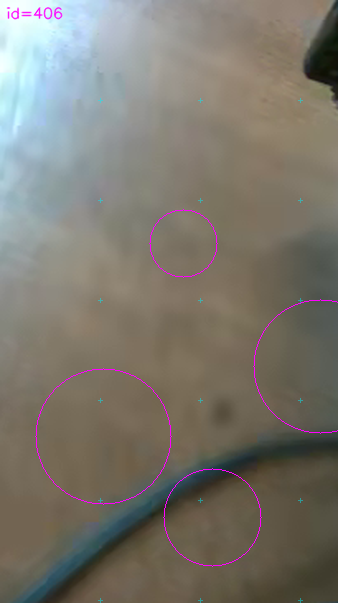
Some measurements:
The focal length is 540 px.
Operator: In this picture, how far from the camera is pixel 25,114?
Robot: 11 centimeters
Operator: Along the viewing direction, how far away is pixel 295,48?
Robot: 14 centimeters
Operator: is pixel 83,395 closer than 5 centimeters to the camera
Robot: No
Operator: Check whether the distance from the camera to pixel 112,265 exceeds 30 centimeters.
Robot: No
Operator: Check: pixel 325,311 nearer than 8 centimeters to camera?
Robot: No
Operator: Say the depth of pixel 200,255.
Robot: 12 centimeters
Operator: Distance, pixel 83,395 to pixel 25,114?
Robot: 6 centimeters
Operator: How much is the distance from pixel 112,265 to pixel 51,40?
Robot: 5 centimeters
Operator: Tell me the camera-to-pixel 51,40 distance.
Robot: 12 centimeters
